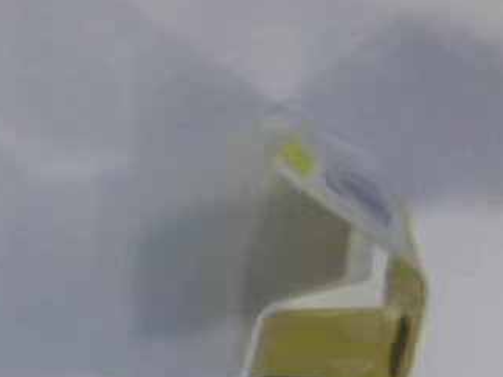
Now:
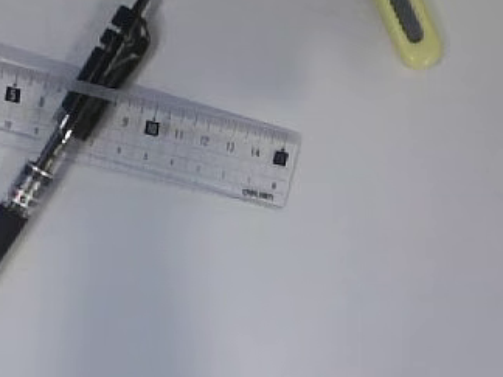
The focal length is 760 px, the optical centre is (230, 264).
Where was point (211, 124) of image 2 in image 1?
out of view
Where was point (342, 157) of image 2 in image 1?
out of view
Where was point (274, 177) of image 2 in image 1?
out of view
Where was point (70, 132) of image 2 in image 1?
out of view
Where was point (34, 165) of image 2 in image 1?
out of view
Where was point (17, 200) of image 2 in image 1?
out of view
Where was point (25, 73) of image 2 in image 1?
out of view
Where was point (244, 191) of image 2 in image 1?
out of view
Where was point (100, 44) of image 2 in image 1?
out of view
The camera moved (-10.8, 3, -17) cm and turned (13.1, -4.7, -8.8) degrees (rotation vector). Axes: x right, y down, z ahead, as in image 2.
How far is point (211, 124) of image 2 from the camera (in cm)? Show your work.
In image 1: out of view, so can't triangulate
Depth by eye: about 28.4 cm
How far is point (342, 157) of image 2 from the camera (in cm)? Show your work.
In image 1: out of view, so can't triangulate
Depth by eye: about 29.1 cm
